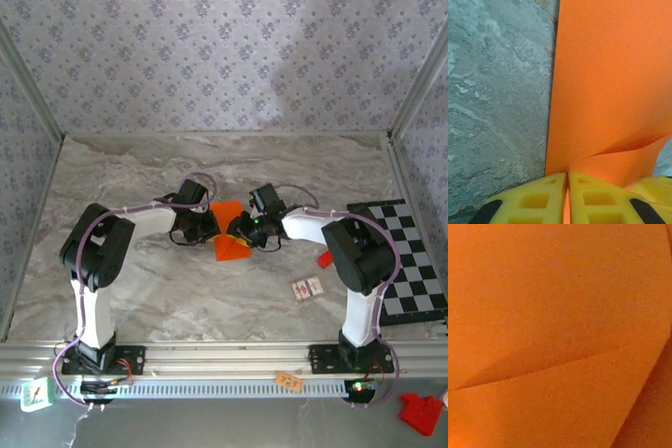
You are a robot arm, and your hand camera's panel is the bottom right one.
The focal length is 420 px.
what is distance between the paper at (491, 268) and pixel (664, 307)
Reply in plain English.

The Euclidean distance from the paper at (491, 268) to pixel (664, 307) measures 39 millimetres.

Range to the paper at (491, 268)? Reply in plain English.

From where the picture was taken, the paper at (491, 268) is about 91 millimetres away.

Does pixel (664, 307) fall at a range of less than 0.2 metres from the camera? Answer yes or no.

yes

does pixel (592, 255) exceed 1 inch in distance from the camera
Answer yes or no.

yes

